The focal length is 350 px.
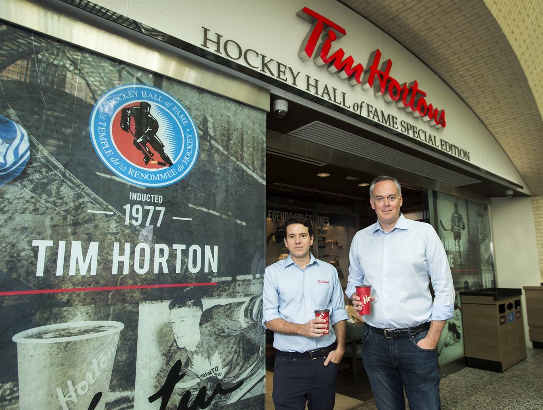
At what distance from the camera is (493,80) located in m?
4.77

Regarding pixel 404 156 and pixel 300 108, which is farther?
pixel 404 156

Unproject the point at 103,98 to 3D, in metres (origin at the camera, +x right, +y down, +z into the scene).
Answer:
(-0.93, -0.59, 1.94)

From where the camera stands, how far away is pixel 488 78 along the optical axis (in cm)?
475

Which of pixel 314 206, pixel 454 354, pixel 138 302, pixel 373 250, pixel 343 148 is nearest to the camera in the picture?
pixel 138 302

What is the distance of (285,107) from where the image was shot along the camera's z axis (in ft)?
9.60

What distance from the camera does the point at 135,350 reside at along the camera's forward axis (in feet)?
6.20

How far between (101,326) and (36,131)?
103 cm

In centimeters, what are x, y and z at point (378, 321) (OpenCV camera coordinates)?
(65, 71, 213)

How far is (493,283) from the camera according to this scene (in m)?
7.10

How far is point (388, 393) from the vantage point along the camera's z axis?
2.12 meters

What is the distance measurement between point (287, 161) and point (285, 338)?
3038 mm

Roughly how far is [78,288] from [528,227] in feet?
27.4

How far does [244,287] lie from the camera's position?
239 centimetres

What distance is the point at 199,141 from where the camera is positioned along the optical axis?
231 centimetres

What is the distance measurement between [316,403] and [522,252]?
710 cm

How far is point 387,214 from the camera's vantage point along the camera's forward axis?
2.17 meters

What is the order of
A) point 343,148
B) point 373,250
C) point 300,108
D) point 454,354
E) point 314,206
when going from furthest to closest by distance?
point 314,206 → point 454,354 → point 343,148 → point 300,108 → point 373,250

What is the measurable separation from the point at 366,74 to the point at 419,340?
267 centimetres

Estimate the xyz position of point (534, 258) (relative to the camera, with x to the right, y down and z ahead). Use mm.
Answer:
(5327, 1090, 7055)

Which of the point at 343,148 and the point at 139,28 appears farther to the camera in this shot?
the point at 343,148

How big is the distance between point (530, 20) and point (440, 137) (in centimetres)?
184
